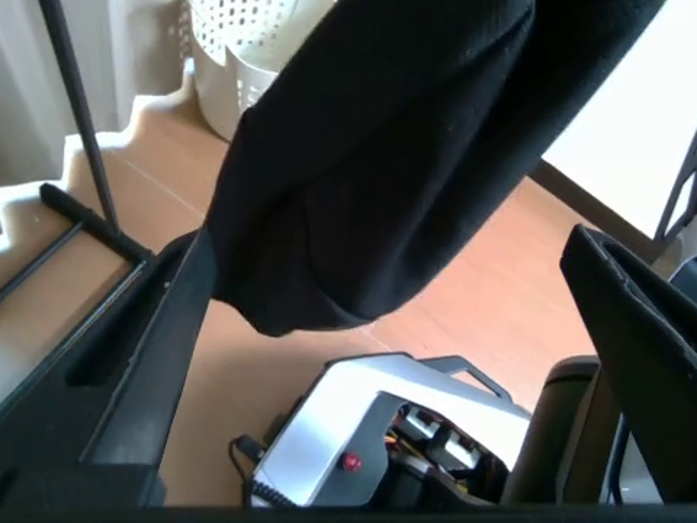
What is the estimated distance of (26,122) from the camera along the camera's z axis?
88.4cm

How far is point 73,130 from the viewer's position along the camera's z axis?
111.1 centimetres

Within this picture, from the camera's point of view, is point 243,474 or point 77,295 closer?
point 243,474

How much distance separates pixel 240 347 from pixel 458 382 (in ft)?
1.57

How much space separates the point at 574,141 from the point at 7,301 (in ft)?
4.98

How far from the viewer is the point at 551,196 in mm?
1585

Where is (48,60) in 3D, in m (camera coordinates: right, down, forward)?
(-0.578, -0.389, 0.921)

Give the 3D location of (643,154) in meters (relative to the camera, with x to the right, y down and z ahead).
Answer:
(0.850, -0.307, 1.338)

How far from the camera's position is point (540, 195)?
1574 millimetres

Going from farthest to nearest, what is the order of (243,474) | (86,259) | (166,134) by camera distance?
(166,134) → (86,259) → (243,474)

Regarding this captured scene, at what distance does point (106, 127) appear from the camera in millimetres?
1132

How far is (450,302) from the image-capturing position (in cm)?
129.6

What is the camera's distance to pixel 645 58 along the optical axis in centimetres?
116.5

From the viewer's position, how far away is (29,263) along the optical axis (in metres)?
1.00

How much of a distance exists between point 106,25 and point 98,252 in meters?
0.47

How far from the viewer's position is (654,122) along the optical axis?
1.26m

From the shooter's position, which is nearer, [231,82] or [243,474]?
[243,474]

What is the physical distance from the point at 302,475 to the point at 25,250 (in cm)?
76.1

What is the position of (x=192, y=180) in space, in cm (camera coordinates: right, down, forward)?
(-39.3, -20.4, 120.5)

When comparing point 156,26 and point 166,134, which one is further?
point 166,134

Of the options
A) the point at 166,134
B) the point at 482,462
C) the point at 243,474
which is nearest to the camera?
the point at 243,474

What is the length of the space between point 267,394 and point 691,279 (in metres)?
0.87

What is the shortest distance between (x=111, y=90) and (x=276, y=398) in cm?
76.0
